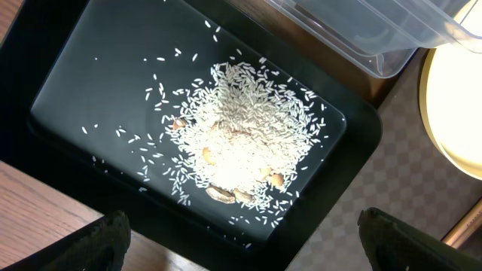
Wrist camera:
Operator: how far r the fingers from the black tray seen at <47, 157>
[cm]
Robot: 19.6 cm.
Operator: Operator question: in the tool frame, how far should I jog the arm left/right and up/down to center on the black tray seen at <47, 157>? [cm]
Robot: Left: 16.3 cm and down: 3.4 cm.
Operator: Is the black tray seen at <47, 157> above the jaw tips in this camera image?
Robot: Yes.
